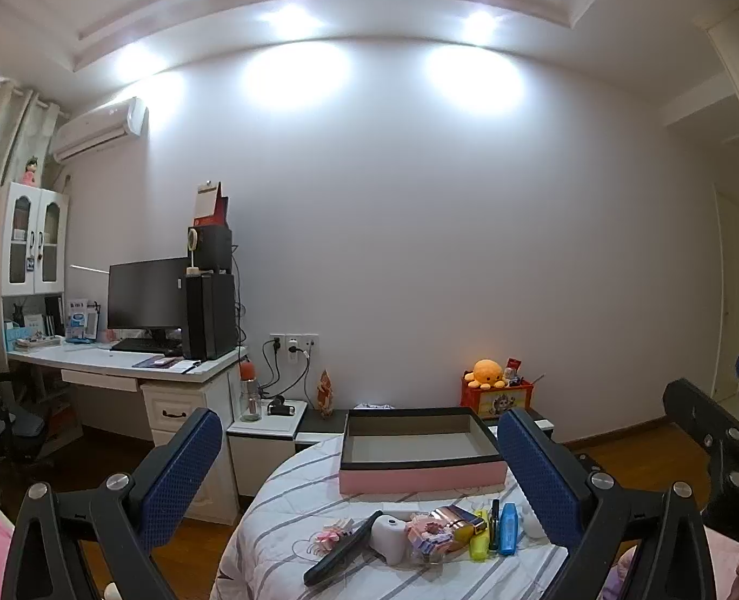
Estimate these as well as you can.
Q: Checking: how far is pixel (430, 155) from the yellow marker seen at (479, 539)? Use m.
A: 1.678m.
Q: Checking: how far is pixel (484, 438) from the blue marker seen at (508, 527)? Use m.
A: 0.253m.
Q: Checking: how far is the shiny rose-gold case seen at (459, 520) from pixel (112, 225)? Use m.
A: 2.251m.
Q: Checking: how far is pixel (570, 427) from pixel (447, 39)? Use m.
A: 2.541m.
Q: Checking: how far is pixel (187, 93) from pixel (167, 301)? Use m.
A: 1.333m.
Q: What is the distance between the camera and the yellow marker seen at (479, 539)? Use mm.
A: 330mm.
